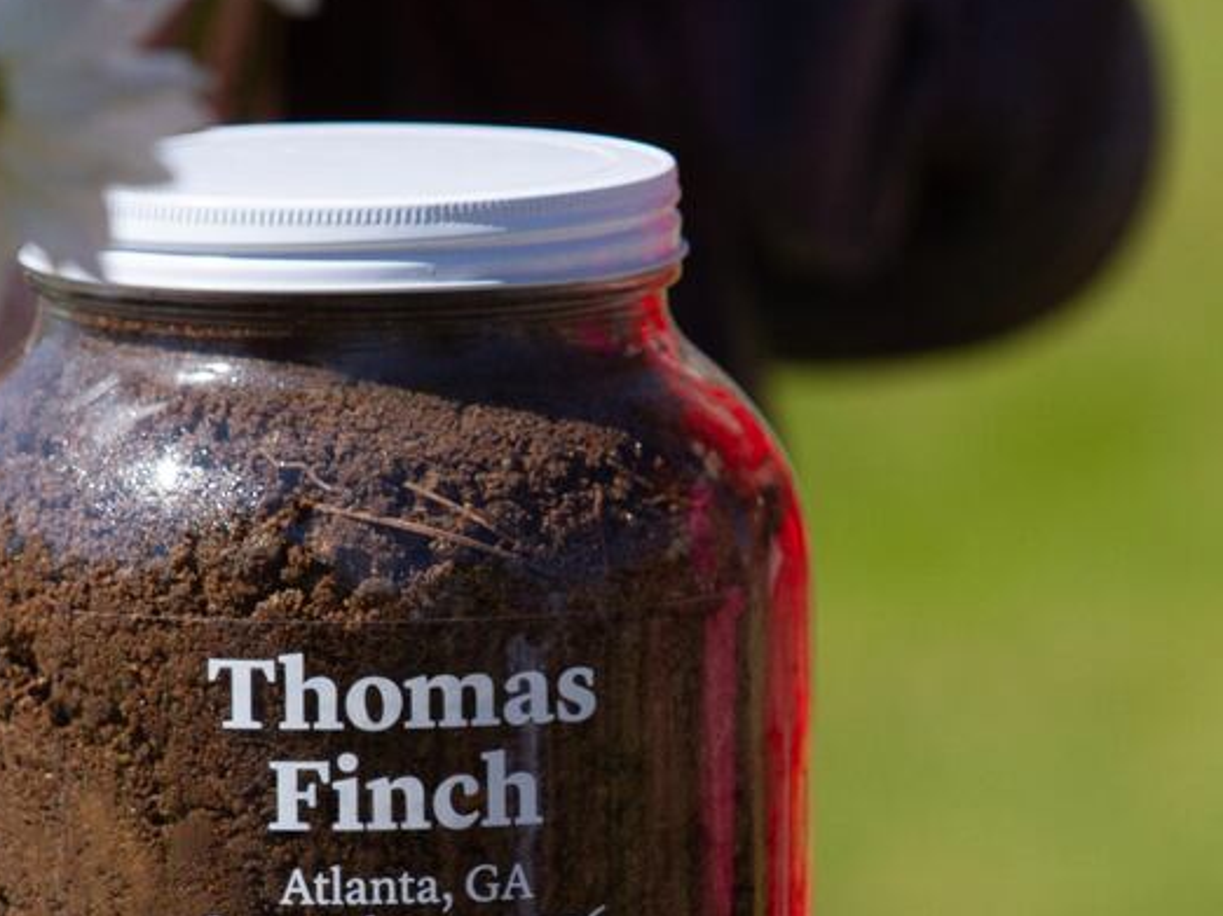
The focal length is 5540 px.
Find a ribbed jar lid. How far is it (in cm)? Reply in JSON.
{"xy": [390, 209], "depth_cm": 92.2}
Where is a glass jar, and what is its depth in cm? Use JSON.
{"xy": [369, 774], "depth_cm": 91.7}
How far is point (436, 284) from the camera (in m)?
0.927
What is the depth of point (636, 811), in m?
0.941
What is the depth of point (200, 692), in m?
0.920
